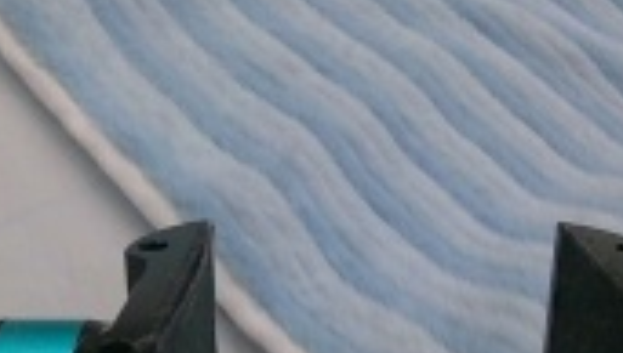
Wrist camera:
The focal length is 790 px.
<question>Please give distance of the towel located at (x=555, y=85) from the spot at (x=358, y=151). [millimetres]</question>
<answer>~70 millimetres</answer>
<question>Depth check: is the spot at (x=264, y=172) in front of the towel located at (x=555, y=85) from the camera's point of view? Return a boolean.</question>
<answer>True</answer>
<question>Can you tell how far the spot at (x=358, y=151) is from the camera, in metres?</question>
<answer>~0.193 metres</answer>
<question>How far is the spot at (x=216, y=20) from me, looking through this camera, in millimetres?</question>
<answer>~215 millimetres</answer>
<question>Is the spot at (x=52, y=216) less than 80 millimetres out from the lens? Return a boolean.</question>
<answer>False</answer>
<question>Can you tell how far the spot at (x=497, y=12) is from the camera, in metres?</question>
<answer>~0.246 metres</answer>
